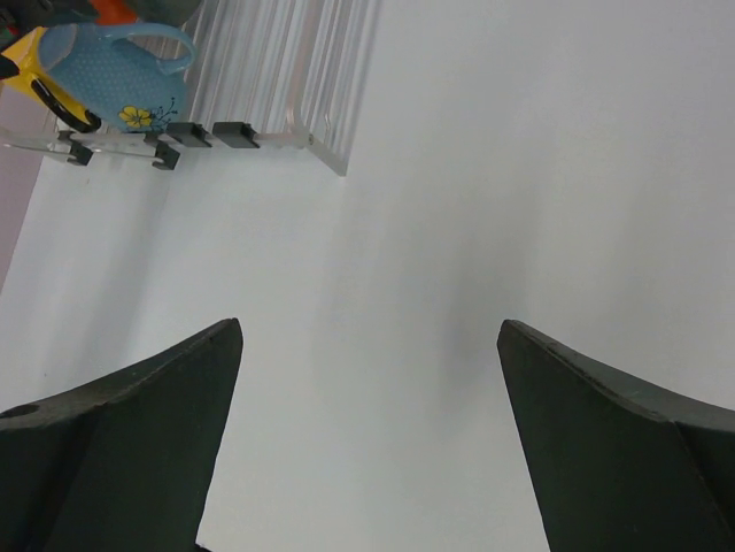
**hey, quick one: which side does the light blue cup need to scoot toward to be centred horizontally in the picture?**
right

**Where the light blue cup is the reference, is the dish rack at (277, 75) right or left of it in the photo?**
right

